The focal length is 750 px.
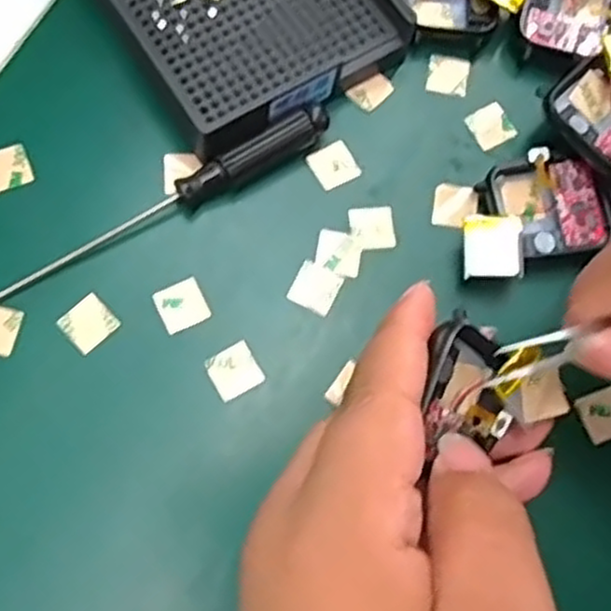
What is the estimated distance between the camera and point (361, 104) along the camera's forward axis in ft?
0.92

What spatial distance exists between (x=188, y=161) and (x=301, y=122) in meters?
0.04

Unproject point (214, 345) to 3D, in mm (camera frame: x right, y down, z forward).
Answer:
(-31, 13, 248)

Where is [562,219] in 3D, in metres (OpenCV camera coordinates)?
(0.090, -0.030, 0.267)

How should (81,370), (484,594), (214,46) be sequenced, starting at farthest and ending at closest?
(214,46) > (81,370) > (484,594)

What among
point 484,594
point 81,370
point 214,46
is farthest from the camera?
point 214,46

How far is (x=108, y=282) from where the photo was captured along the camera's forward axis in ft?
0.82

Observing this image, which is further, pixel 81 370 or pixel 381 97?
pixel 381 97

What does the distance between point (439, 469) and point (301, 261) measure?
0.09 meters

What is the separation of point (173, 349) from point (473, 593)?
12.6 cm

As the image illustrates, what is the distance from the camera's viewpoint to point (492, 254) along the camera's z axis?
0.25 meters

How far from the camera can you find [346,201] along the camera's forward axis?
0.880ft

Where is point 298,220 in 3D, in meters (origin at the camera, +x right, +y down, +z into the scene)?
(-0.002, -0.030, 0.265)

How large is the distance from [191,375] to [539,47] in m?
0.18

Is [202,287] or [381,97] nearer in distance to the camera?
[202,287]

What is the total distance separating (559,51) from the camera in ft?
0.93

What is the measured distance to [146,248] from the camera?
0.26 metres

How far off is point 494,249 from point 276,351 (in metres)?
0.08

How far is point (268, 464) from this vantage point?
0.24m

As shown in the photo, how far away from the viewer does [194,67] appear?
0.862 ft

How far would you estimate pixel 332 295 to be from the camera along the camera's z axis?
258 mm
